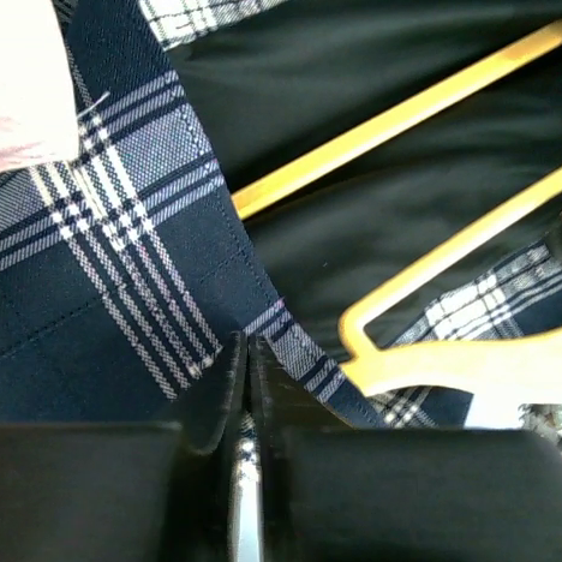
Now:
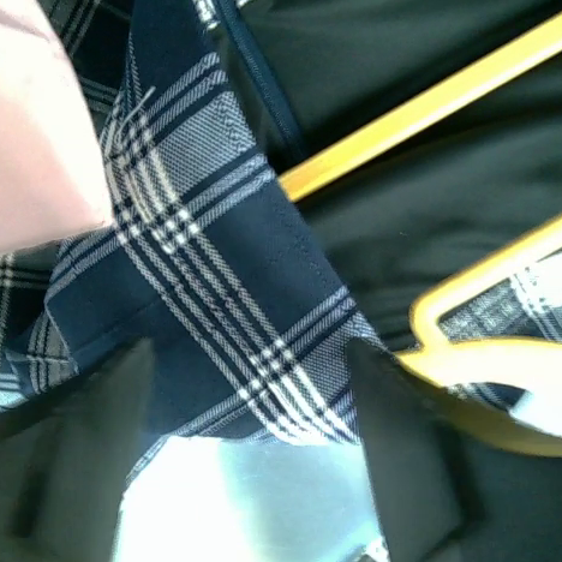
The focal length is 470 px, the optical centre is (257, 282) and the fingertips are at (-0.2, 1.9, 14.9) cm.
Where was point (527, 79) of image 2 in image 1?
[417, 132]
